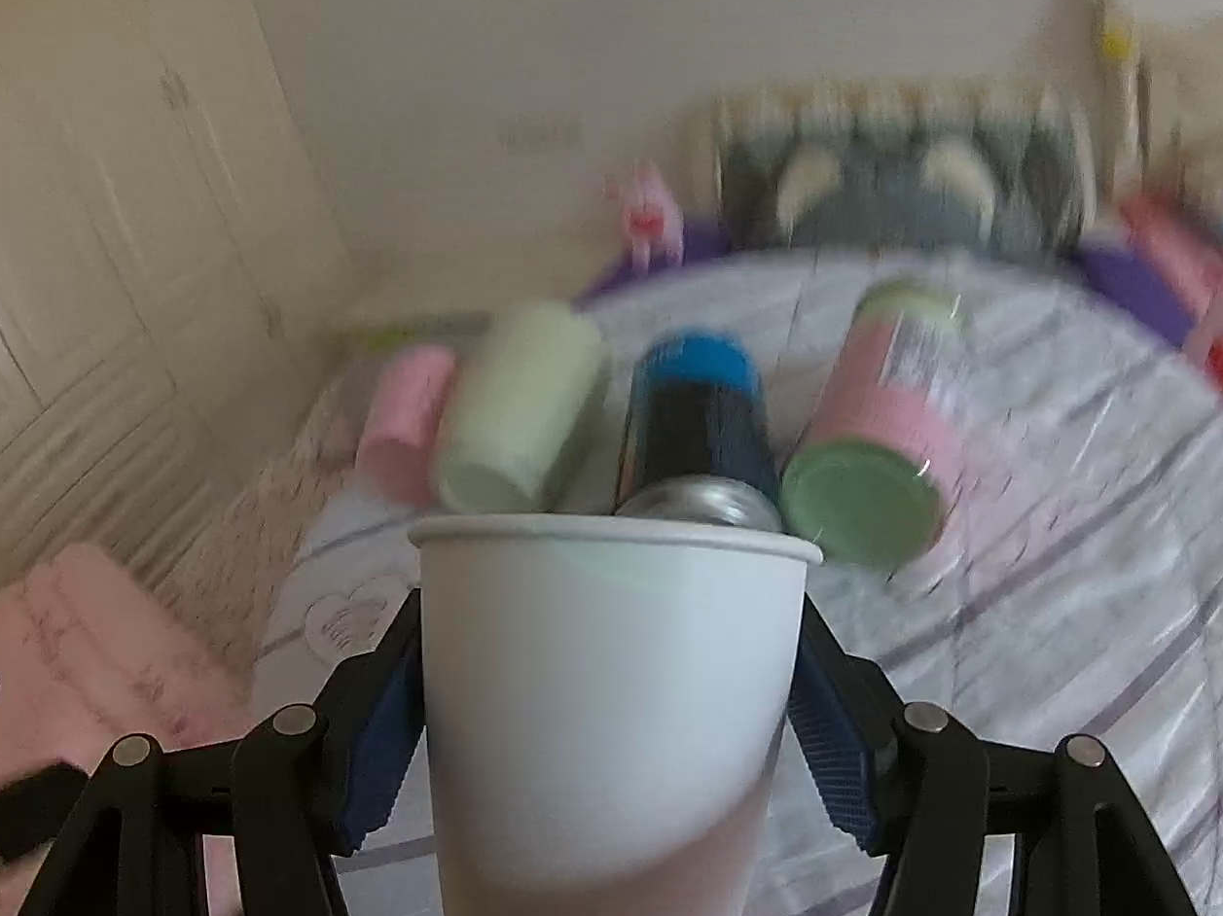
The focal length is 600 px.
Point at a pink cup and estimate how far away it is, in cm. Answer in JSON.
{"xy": [398, 440], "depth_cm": 29.9}
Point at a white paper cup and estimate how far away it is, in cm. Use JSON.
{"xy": [608, 668], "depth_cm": 8.1}
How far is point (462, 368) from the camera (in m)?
0.32
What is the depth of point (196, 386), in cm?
151.2
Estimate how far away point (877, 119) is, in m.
0.84
